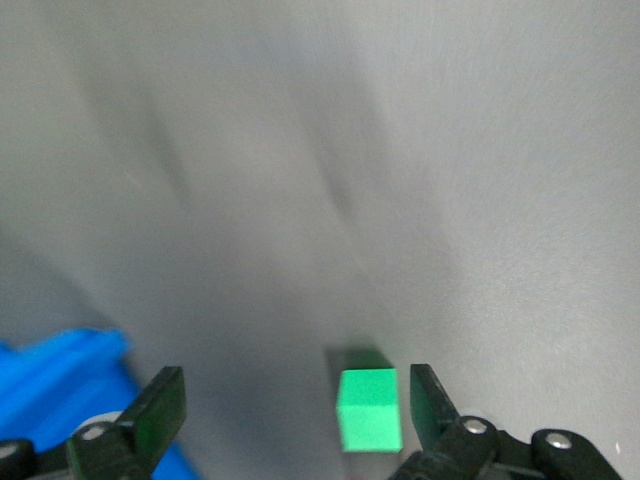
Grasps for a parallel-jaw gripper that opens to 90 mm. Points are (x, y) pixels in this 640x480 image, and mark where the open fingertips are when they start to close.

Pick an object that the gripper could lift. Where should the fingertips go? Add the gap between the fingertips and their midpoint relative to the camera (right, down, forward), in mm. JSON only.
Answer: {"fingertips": [[331, 394], [417, 393]], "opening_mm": 56, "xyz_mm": [33, 99, 255]}

